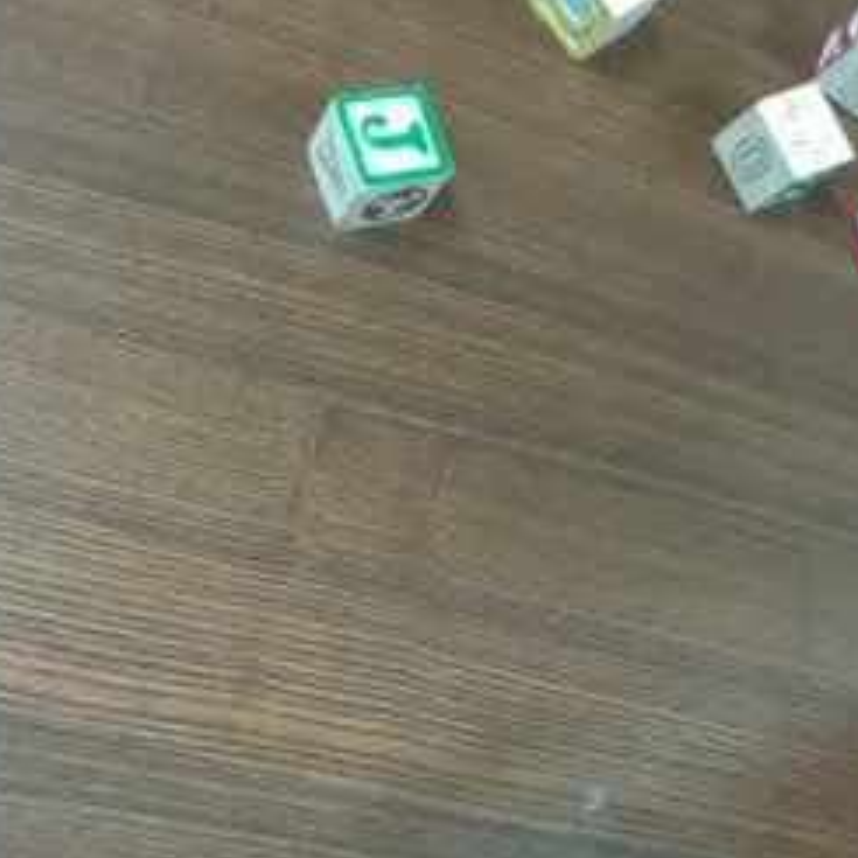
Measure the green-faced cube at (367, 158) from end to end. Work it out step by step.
True span ≈ 4.0 cm
Edge pixels: (315, 174), (443, 136)
Apparent span = √((443 − 315)² + (174 − 136)²) = 134 px
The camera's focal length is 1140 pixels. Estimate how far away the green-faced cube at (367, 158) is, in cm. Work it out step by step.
Depth = focal length × true span / apparent span = 1140 × 4.0 / 134 = 34.0 cm
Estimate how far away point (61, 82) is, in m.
0.33
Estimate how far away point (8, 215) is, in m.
0.31
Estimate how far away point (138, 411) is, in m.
0.31
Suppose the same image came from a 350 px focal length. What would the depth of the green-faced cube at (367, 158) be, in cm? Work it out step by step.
Depth = focal length × true span / apparent span = 350 × 4.0 / 134 = 10.4 cm
